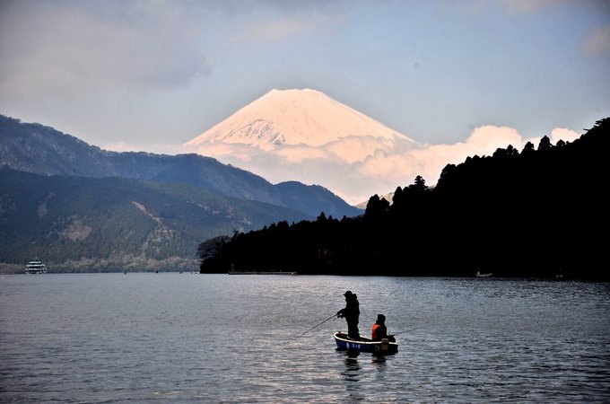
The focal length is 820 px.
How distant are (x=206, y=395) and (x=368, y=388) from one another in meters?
9.81

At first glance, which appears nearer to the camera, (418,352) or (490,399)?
(490,399)

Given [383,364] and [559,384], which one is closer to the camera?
[559,384]

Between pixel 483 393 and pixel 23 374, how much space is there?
3097 centimetres

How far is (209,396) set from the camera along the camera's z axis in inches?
1875

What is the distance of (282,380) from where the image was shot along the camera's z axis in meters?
52.8

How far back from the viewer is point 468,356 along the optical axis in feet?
207

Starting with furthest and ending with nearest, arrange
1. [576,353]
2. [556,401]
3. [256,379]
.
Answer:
1. [576,353]
2. [256,379]
3. [556,401]

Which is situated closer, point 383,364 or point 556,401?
point 556,401

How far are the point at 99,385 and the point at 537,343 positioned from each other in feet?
128

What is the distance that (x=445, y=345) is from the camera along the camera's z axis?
7150cm

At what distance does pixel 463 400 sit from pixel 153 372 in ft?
74.1

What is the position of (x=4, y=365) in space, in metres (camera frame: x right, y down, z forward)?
(-22.18, 12.06, 60.31)

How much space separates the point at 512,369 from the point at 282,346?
22.3 metres

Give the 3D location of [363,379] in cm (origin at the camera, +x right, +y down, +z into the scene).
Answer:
(382, 1153, 5328)

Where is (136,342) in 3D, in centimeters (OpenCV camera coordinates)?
(-1567, 1308, 7625)

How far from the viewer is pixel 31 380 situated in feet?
177

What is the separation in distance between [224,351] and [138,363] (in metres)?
9.16

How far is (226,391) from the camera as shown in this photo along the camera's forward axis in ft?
161

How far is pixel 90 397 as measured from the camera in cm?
4759

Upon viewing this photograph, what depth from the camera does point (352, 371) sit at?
5669 cm

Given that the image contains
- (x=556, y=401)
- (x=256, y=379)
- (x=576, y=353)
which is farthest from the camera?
(x=576, y=353)

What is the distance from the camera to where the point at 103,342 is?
76.5m
